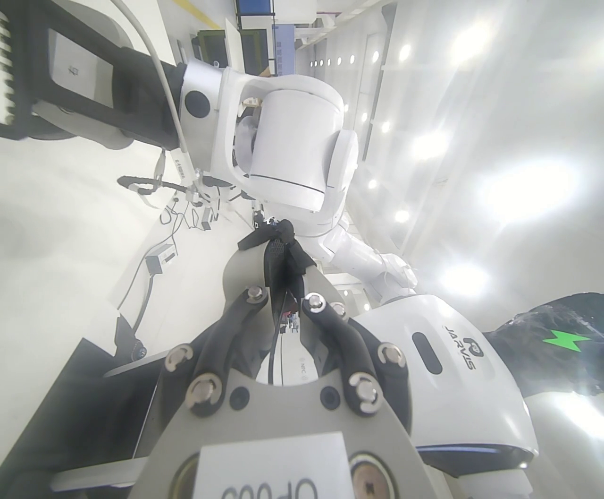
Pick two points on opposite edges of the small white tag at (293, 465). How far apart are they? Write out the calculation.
Actual span ≈ 3.4 cm
Endpoints: (198, 465), (348, 465)
Apparent span = 348 − 198 = 150 px
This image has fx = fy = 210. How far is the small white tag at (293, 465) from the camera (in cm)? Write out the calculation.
Distance = focal length × actual span ÷ apparent span = 210 × 3.4 ÷ 150 = 4.8 cm
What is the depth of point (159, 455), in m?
0.050
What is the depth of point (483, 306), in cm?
311.9
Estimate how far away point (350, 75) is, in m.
5.645
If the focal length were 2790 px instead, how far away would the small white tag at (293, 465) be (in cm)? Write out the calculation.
Distance = focal length × actual span ÷ apparent span = 2790 × 3.4 ÷ 150 = 63.2 cm
